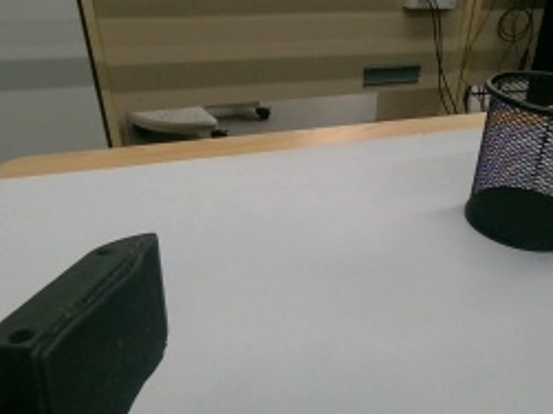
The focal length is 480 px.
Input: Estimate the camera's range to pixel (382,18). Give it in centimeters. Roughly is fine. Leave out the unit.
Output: 148
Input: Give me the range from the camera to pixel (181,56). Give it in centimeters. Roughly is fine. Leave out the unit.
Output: 139
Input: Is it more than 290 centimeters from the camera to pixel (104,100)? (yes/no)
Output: no
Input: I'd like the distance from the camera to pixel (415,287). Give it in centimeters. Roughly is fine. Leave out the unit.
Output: 28
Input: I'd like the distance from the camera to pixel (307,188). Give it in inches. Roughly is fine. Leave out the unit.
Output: 15
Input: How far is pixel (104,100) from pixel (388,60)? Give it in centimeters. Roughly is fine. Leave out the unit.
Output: 88
